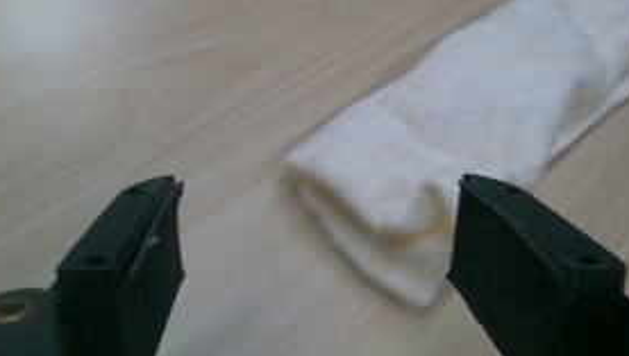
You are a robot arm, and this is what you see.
(1) Range to the cloth at x=496, y=112 in centimeters? Round it.
Solution: 20
(2) If you measured from the camera, how much farther would the surface at x=396, y=73 be than the surface at x=423, y=298 in centimeters? Round it.
Solution: 7
(3) Figure out whether the surface at x=246, y=236 or the surface at x=175, y=51 is nearer the camera.
Solution: surface at x=246, y=236
